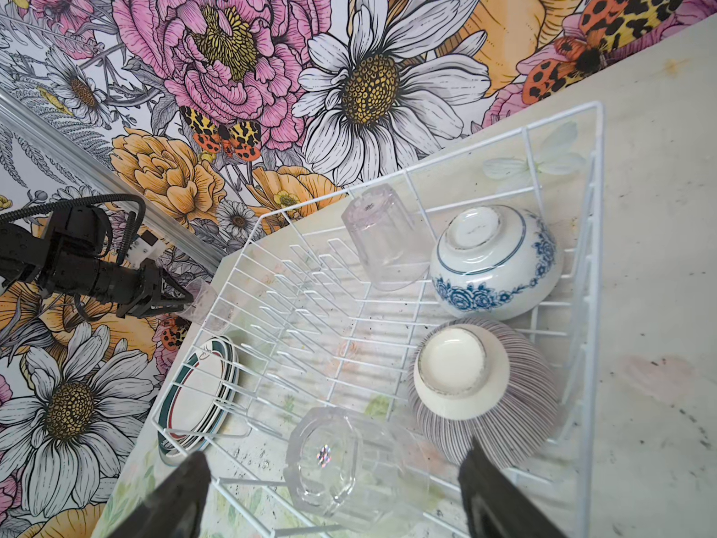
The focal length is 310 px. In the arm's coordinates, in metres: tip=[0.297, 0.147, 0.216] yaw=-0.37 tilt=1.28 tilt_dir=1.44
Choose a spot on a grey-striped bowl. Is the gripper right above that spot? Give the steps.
Grey-striped bowl: at (512, 430)
Going straight down, the gripper lands at: (510, 533)
Offset right in the image ≈ 0.031 m
Offset up in the image ≈ 0.046 m
Image right, in the arm's axes = (cos(yaw), sin(yaw)) = (cos(-0.37), sin(-0.37)) = (0.932, -0.362)
Image up, in the arm's axes = (-sin(yaw), cos(yaw)) = (0.362, 0.932)
Move = offset right × image right + offset up × image up = 0.031 × (0.932, -0.362) + 0.046 × (0.362, 0.932) = (0.046, 0.032) m
Target = tip + move = (0.297, 0.147) + (0.046, 0.032) = (0.343, 0.179) m
Length of the move = √(0.046² + 0.032²) = 0.056 m
Lined up (within 0.02 m)? 0.056 ≥ 0.02, so no
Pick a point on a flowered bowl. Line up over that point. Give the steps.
Flowered bowl: at (496, 262)
Going straight down, the gripper lands at: (510, 533)
Offset right in the image ≈ 0.066 m (as if seen from straight overhead; perspective puts the point's pixel left of the landing spot)
Offset up in the image ≈ 0.160 m
Image right, in the arm's axes = (cos(yaw), sin(yaw)) = (cos(-0.37), sin(-0.37)) = (0.932, -0.362)
Image up, in the arm's axes = (-sin(yaw), cos(yaw)) = (0.362, 0.932)
Move = offset right × image right + offset up × image up = 0.066 × (0.932, -0.362) + 0.160 × (0.362, 0.932) = (0.119, 0.125) m
Target = tip + move = (0.297, 0.147) + (0.119, 0.125) = (0.416, 0.272) m
Length of the move = √(0.119² + 0.125²) = 0.173 m
Lined up before the move (within 0.02 m)? 0.173 ≥ 0.02, so no
